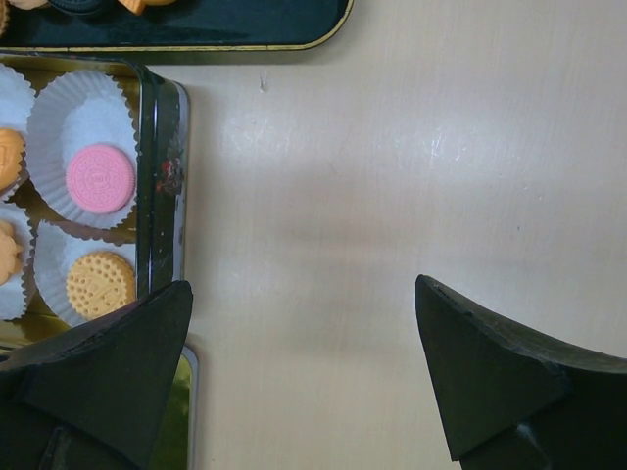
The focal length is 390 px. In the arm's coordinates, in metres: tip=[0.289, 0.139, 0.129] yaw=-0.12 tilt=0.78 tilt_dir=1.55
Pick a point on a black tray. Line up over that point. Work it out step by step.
Black tray: pixel (188, 24)
Going straight down, the gripper lands at: (324, 250)
Error right in the image ≈ -0.081 m
Error up in the image ≈ 0.141 m
Image right, in the arm's axes = (cos(yaw), sin(yaw)) = (cos(-0.12), sin(-0.12)) = (0.993, -0.120)
Image up, in the arm's axes = (-sin(yaw), cos(yaw)) = (0.120, 0.993)
Move = error right * image right + error up * image up = -0.081 * (0.993, -0.120) + 0.141 * (0.120, 0.993) = (-0.064, 0.150) m
Target = tip + move = (0.289, 0.139) + (-0.064, 0.150) = (0.225, 0.289) m
Distance to move = sqrt((-0.064)^2 + 0.150^2) = 0.163 m
Lined up before moving (within 0.02 m)? 0.163 >= 0.02, so no
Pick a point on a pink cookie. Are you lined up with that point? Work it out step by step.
Pink cookie: pixel (101, 173)
Going straight down, the gripper lands at: (324, 250)
Error right in the image ≈ -0.139 m
Error up in the image ≈ 0.052 m
Image right, in the arm's axes = (cos(yaw), sin(yaw)) = (cos(-0.12), sin(-0.12)) = (0.993, -0.120)
Image up, in the arm's axes = (-sin(yaw), cos(yaw)) = (0.120, 0.993)
Move = error right * image right + error up * image up = -0.139 * (0.993, -0.120) + 0.052 * (0.120, 0.993) = (-0.132, 0.068) m
Target = tip + move = (0.289, 0.139) + (-0.132, 0.068) = (0.157, 0.207) m
Distance to move = sqrt((-0.132)^2 + 0.068^2) = 0.148 m
Lined up (within 0.02 m)? 0.148 >= 0.02, so no
